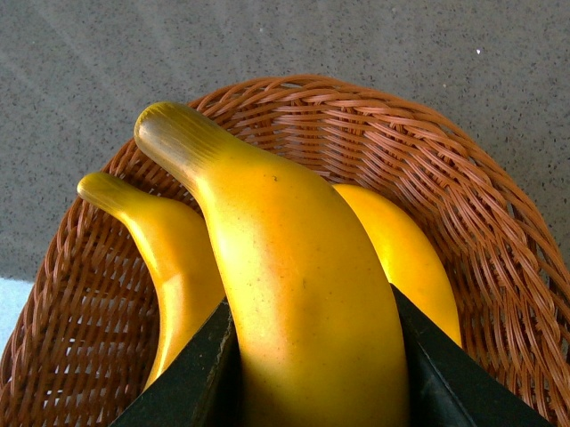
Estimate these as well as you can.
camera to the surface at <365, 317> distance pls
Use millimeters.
It's 71 millimeters away.
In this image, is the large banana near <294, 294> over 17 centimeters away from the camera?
nope
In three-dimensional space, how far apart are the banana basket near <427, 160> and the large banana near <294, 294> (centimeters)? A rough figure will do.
I'd say 13 centimeters.
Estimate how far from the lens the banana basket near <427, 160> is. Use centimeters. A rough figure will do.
It's roughly 17 centimeters from the lens.
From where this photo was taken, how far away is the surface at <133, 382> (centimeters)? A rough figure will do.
It's 20 centimeters away.
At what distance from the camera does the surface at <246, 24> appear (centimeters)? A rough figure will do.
Depth: 30 centimeters.
